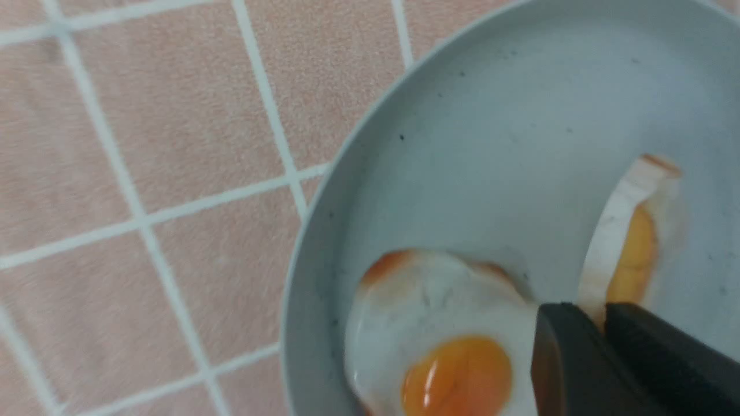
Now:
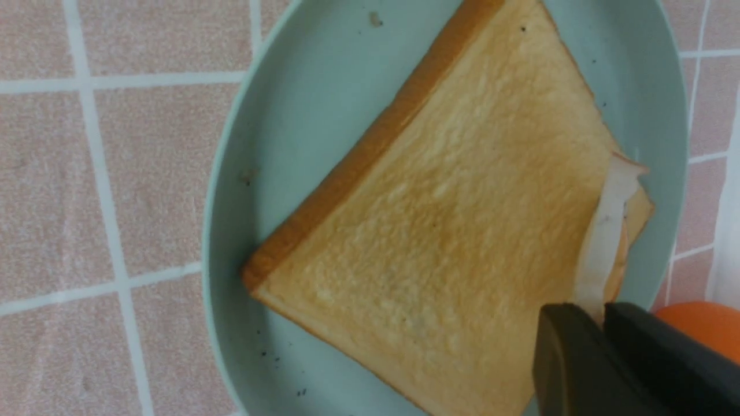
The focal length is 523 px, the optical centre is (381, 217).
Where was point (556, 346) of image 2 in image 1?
on the gripper
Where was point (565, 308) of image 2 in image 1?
on the gripper
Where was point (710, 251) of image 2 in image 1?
out of view
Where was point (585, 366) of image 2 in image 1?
on the gripper
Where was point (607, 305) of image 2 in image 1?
on the gripper
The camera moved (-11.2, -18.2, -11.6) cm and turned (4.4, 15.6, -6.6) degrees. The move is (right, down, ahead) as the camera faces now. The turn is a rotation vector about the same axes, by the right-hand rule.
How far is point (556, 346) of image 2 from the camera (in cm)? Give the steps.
Match in image 1: it moves with the camera, so can't triangulate
Depth ≈ 9.5 cm
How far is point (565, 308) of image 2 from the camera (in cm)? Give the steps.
Match in image 1: it moves with the camera, so can't triangulate
Depth ≈ 10.6 cm
